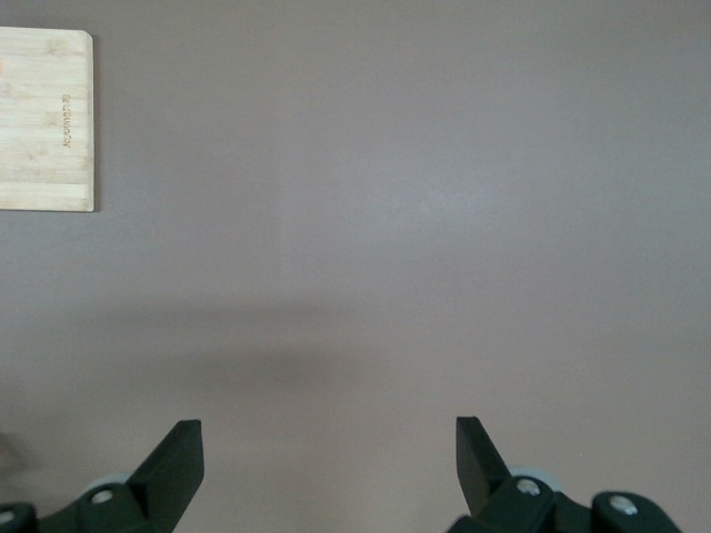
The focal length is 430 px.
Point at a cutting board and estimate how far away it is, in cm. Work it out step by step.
Pixel: (46, 63)
Edges: (47, 29), (47, 210)
Size in the image = 210 − 29 = 181 px
Physical size ≈ 24.2 cm
Depth = focal length × physical size ÷ size in the image = 430 × 24.2 ÷ 181 = 57.5 cm
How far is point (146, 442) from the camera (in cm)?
61.9
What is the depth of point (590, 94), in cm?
59.3
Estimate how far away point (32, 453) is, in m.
0.619
